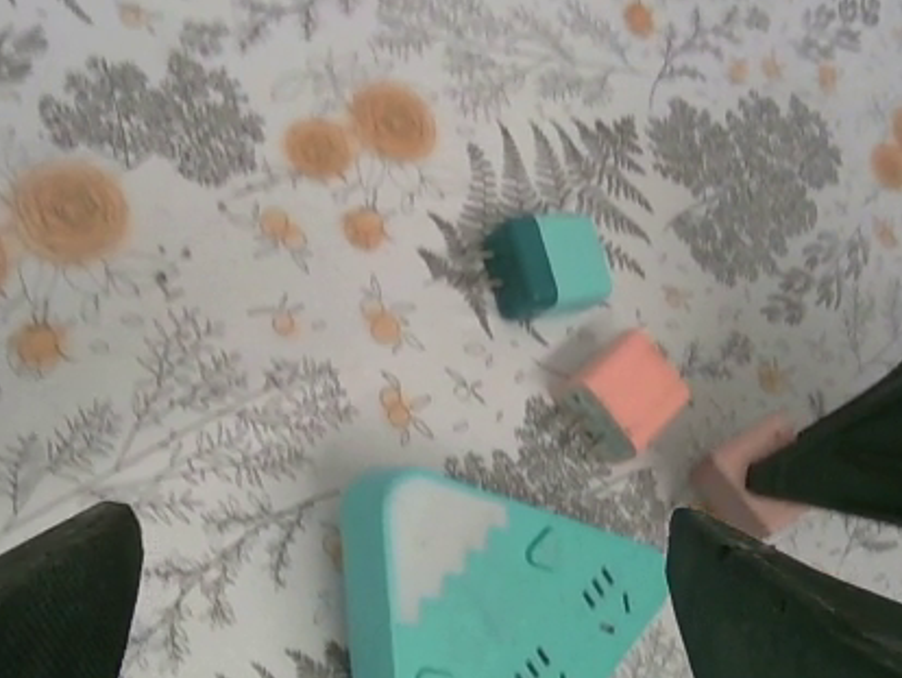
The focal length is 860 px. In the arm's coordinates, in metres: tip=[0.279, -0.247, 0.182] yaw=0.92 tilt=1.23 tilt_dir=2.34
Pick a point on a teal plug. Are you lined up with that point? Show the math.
Teal plug: at (547, 264)
Where the gripper would land if lowered straight down: (220, 616)
Offset right in the picture ≈ 0.121 m
Offset up in the picture ≈ 0.146 m
Picture right, in the arm's axes = (cos(yaw), sin(yaw)) = (cos(0.92), sin(0.92)) = (0.606, 0.796)
Picture up, in the arm's axes = (-sin(yaw), cos(yaw)) = (-0.796, 0.606)
Move = offset right × picture right + offset up × picture up = 0.121 × (0.606, 0.796) + 0.146 × (-0.796, 0.606) = (-0.043, 0.185) m
New position = tip + move = (0.279, -0.247) + (-0.043, 0.185) = (0.236, -0.062) m
Length of the move = √((-0.043)² + 0.185²) = 0.190 m
Lined up (within 0.02 m)? 0.190 ≥ 0.02, so no
